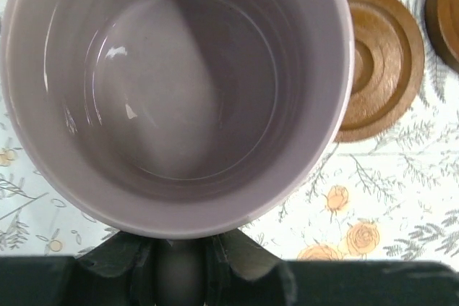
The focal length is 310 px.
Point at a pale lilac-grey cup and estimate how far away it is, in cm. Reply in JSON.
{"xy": [176, 90], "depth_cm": 13.2}
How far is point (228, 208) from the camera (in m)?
0.09
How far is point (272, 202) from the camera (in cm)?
8.6
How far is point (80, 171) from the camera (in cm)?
10.0
